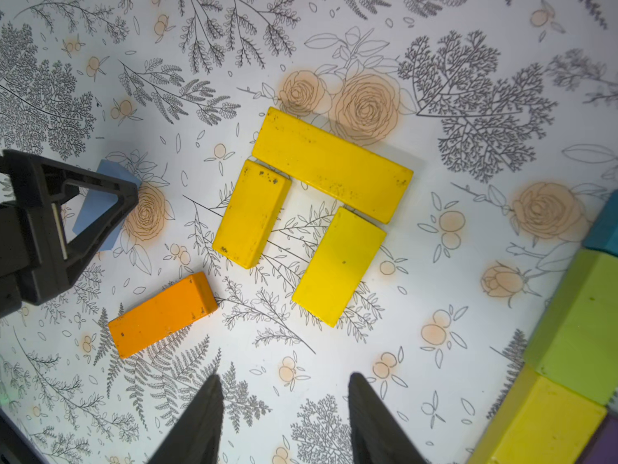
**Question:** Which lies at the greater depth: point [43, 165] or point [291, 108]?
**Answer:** Point [291, 108].

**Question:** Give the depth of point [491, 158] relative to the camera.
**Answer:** 15.8cm.

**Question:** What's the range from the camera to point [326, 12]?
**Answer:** 17.0cm.

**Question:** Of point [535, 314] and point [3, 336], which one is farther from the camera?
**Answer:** Point [3, 336].

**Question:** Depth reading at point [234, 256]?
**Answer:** 17.3cm.

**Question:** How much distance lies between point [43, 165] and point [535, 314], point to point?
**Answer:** 25.9cm.

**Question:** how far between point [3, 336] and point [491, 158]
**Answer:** 42.6cm.

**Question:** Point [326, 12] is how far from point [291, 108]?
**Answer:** 5.6cm.

